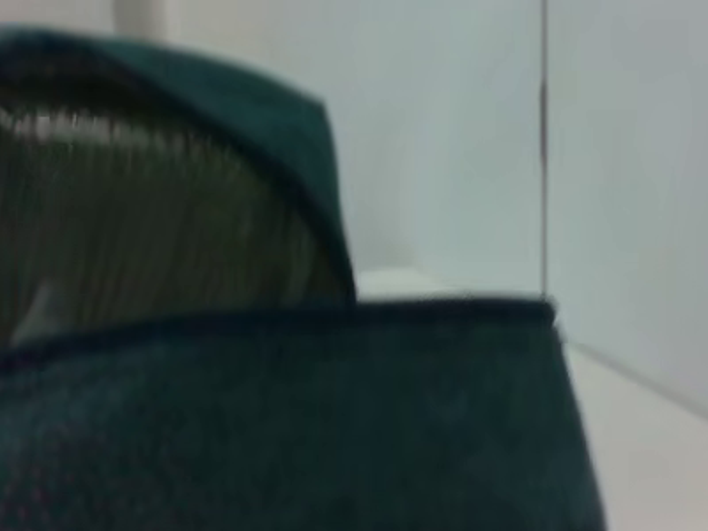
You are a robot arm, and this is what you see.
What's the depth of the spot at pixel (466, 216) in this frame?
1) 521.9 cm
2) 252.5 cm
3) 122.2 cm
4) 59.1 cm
4

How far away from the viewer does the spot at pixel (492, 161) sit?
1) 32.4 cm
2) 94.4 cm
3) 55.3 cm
3

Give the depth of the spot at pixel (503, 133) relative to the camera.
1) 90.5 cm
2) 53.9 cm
2

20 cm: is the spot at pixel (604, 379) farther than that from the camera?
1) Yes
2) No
1

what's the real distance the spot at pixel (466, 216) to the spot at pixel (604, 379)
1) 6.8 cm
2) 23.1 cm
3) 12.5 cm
3

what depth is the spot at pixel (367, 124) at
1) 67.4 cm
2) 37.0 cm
1

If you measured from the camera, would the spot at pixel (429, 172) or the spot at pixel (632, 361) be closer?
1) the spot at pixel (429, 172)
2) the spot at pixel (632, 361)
2

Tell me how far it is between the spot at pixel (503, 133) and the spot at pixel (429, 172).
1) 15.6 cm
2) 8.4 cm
2

